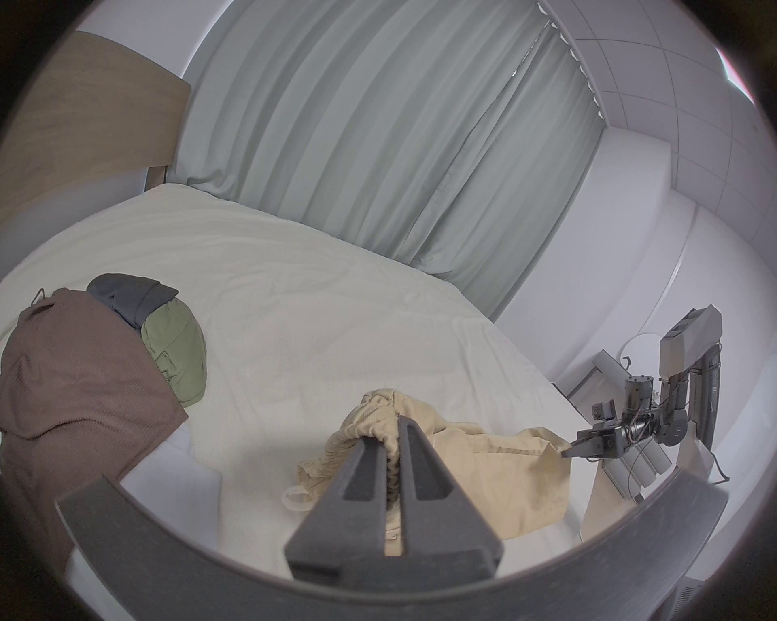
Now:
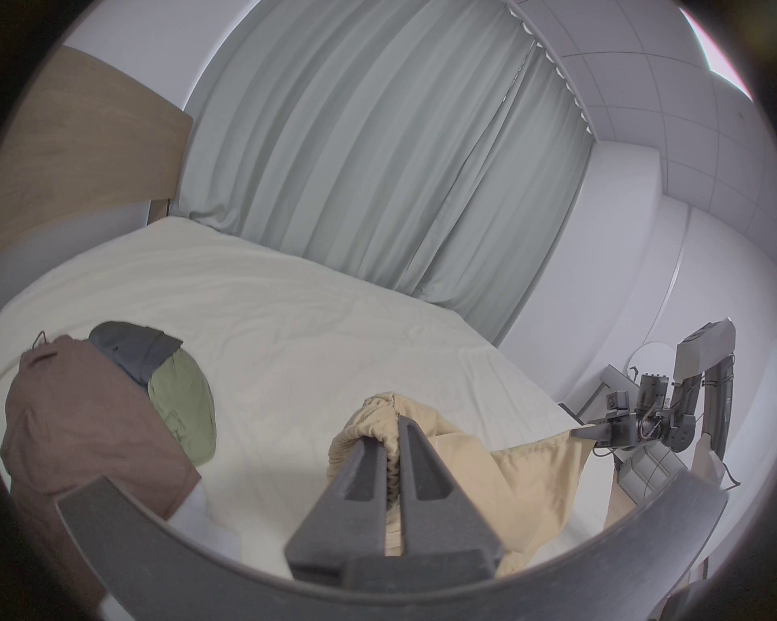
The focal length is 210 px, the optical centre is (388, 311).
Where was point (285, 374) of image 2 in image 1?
[278, 325]
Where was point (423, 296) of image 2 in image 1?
[421, 266]
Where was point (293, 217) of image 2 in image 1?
[291, 182]
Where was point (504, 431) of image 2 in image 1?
[494, 397]
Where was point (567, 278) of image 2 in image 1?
[568, 259]
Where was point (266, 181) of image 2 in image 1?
[264, 146]
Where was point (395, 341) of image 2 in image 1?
[390, 304]
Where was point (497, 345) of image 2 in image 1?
[493, 319]
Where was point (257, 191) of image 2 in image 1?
[255, 155]
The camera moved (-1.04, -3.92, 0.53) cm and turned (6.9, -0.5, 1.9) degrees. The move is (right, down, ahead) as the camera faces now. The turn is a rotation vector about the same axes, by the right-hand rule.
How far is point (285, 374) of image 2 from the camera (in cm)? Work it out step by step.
Match in image 1: (278, 325)
Lens distortion: too large to triangulate
Depth: about 34.9 cm
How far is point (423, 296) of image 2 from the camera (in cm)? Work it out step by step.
Match in image 1: (421, 266)
Lens distortion: small
With the camera's turn undone = (421, 266) rotated by (-6.9, 0.5, -1.9) degrees = (421, 291)
Parallax in y = 291 - 296 = -5 px, too small to triangulate
Depth: about 147.2 cm
